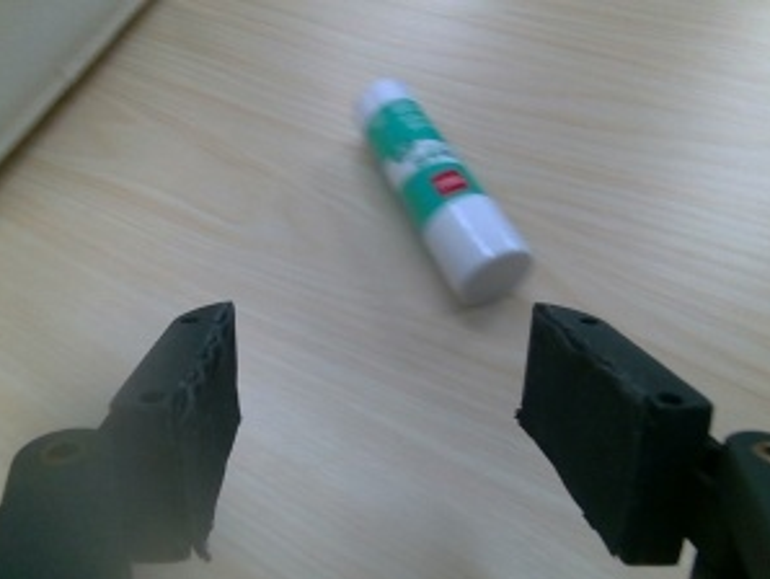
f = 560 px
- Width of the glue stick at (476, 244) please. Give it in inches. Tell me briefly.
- The glue stick at (476, 244) is roughly 0.9 inches across.
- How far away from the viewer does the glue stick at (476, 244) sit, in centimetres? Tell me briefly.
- Looking through the camera, the glue stick at (476, 244) is about 16.9 centimetres away.
